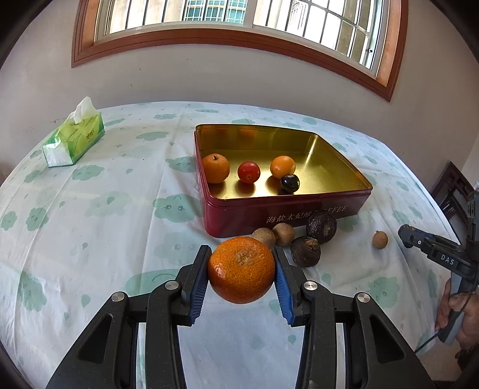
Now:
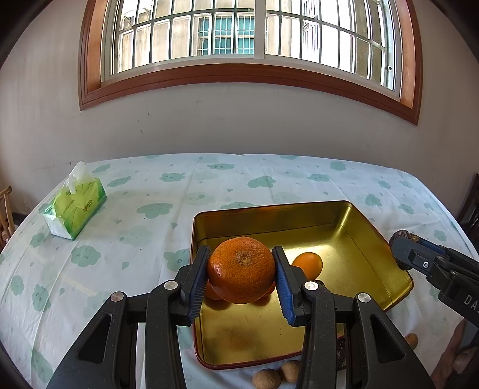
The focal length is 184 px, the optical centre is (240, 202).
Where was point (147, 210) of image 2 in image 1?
[145, 136]
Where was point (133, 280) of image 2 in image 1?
[137, 179]
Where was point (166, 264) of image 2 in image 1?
[168, 165]
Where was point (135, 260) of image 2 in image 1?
[138, 167]
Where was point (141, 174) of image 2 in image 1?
[135, 116]
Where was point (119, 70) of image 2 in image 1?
[111, 31]
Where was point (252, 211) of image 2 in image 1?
[239, 127]
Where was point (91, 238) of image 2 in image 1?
[92, 160]
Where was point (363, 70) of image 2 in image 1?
[344, 48]
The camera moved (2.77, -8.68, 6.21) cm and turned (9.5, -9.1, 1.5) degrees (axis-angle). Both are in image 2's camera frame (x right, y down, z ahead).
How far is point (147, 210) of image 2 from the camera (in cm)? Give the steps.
Same point in image 1: (145, 136)
Lens distortion: too large to triangulate
Depth ≈ 30.6 cm
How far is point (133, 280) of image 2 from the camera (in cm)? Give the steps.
Same point in image 1: (137, 179)
Lens distortion: too large to triangulate
Depth ≈ 18.9 cm
